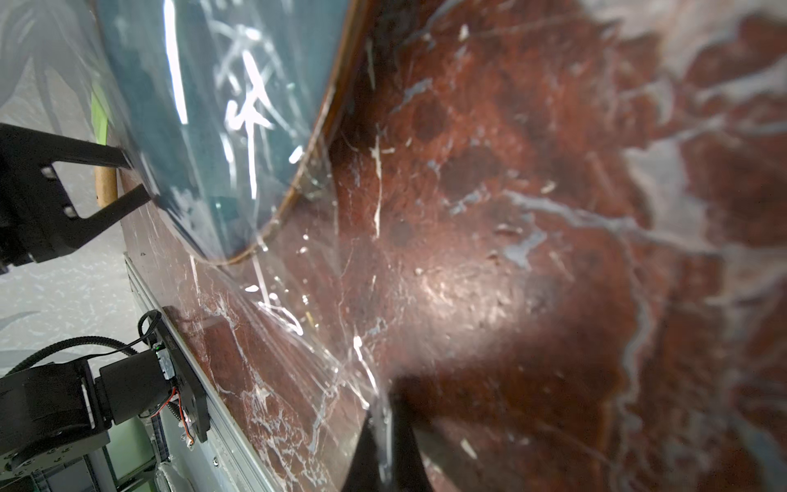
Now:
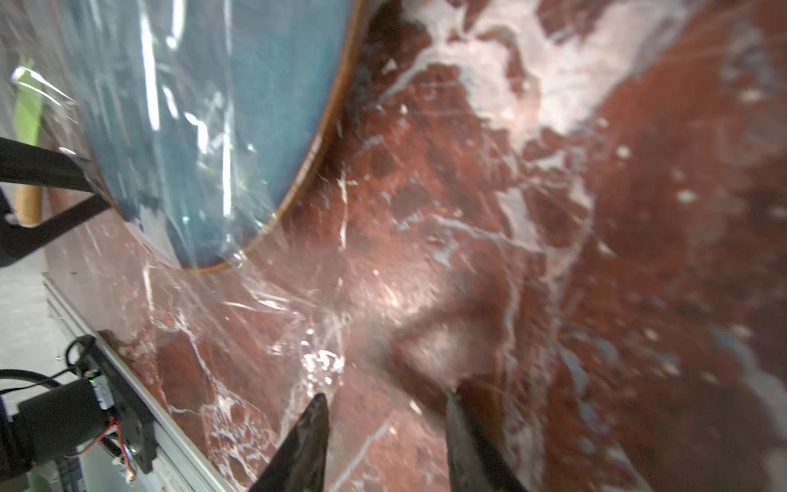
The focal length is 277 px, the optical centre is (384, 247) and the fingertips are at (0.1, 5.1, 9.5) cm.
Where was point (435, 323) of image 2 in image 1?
[502, 347]
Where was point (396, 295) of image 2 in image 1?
[445, 303]
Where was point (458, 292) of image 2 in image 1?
[541, 307]
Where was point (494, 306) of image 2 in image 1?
[605, 335]
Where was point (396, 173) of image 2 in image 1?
[450, 132]
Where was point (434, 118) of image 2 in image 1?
[513, 38]
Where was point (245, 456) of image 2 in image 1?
[280, 448]
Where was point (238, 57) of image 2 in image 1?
out of view
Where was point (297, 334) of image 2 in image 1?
[324, 336]
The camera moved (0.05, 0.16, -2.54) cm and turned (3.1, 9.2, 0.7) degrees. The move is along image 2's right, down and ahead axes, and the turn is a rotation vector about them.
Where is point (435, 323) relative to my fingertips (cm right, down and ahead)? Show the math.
Match in image 1: (502, 347)
Lens distortion: small
Without the rotation = (502, 347) rotated by (-3.1, -9.2, -0.7) degrees = (455, 357)
Shift in y = 357 - 323 = 34 px
Pixels from centre = 357 - 247 = 110 px
Depth = (focal length * move down - pixels from centre * move ahead) / shift = (277 * 0.16 - 110 * (-2.54)) / 34 = (44.32 - (-279.4)) / 34 = 323.72 / 34 = 9.5 cm
Right of the camera ≈ 1.7 cm
Down from the camera ≈ 2.4 cm
Offset = (right, down, depth) - fingertips = (1.7, 2.4, 9.5) - (0.1, 5.1, 9.5) = (1.6, -2.7, 0.0) cm
If I closed now, would that point be between the fingertips? no
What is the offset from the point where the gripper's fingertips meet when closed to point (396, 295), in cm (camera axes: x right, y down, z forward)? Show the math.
Match in image 1: (445, 303)
Lens distortion: small
Without the rotation = (445, 303) rotated by (-3.1, -9.2, -0.7) degrees = (401, 317)
Shift in y = 317 - 295 = 22 px
Pixels from centre = 317 - 247 = 70 px
Depth = (focal length * move down - pixels from centre * move ahead) / shift = (277 * 0.16 - 70 * (-2.54)) / 22 = (44.32 - (-177.8)) / 22 = 222.12 / 22 = 10.1 cm
Right of the camera ≈ 0.4 cm
Down from the camera ≈ 1.6 cm
Offset = (right, down, depth) - fingertips = (0.4, 1.6, 10.1) - (0.1, 5.1, 9.5) = (0.3, -3.5, 0.6) cm
If I closed now, would that point be between the fingertips? no
